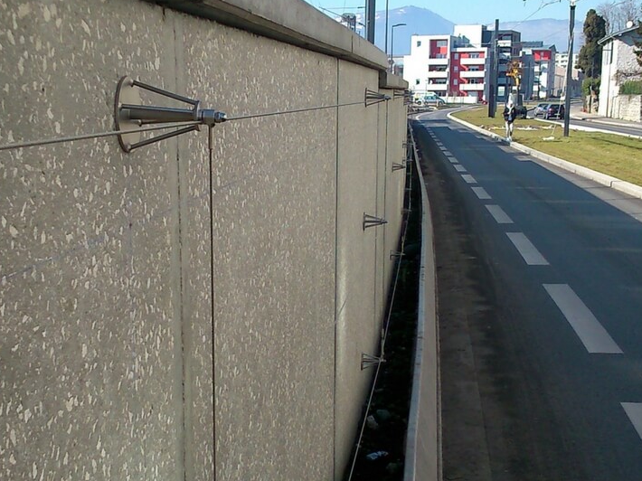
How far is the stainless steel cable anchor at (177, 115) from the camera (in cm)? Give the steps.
Edges: (119, 146), (226, 113)
True size ≈ 24.5 cm
Size in the image = √((226 - 119)² + (146 - 113)²) = 112 px
Focal length ≈ 930 px
Distance = focal length × true size / size in the image = 930 × 24.5 / 112 = 203.4 cm
